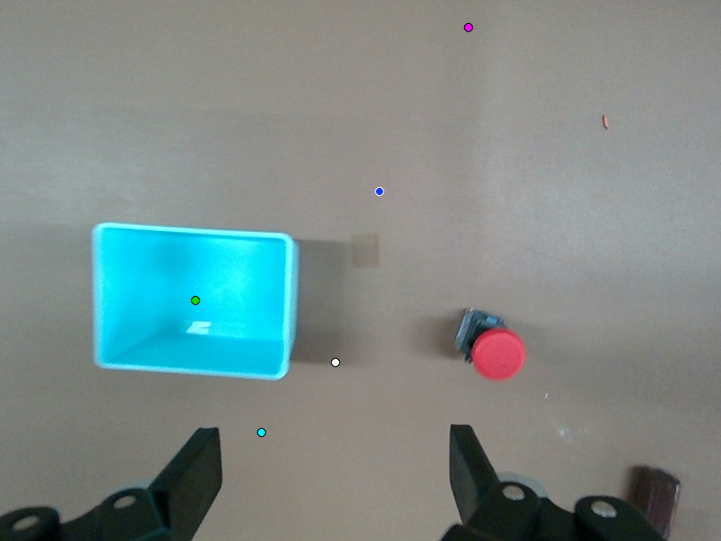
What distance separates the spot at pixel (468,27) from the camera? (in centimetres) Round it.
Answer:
Approximately 36 centimeters
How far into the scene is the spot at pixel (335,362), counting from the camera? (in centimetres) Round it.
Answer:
Approximately 40 centimeters
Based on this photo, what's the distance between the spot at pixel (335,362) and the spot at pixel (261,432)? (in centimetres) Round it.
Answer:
Approximately 10 centimeters
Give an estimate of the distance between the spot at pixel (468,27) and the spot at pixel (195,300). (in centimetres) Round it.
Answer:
Approximately 33 centimeters
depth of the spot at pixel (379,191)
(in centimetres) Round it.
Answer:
Approximately 38 centimeters
